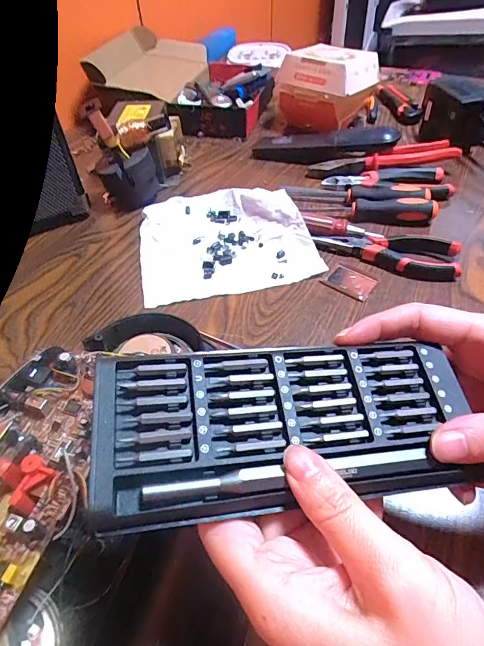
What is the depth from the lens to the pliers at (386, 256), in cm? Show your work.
Edge pixels: (313, 240), (459, 277)
Physical size across the view ≈ 16.3 cm
Size in the image = √((459 - 313)² + (277 - 240)²) = 151 px
Focal length ≈ 410 px
Distance = focal length · physical size / size in the image = 410 · 16.3 / 151 = 44.3 cm
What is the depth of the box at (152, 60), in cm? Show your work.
Edge pixels: (87, 54), (208, 81)
Physical size across the view ≈ 23.6 cm
Size in the image = √((208 - 87)² + (81 - 54)²) = 124 px
Distance = focal length · physical size / size in the image = 410 · 23.6 / 124 = 78.0 cm
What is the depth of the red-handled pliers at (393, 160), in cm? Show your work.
Edge pixels: (305, 173), (461, 149)
Physical size across the view ≈ 21.4 cm
Size in the image = √((461 - 305)² + (173 - 149)²) = 158 px
Distance = focal length · physical size / size in the image = 410 · 21.4 / 158 = 55.5 cm
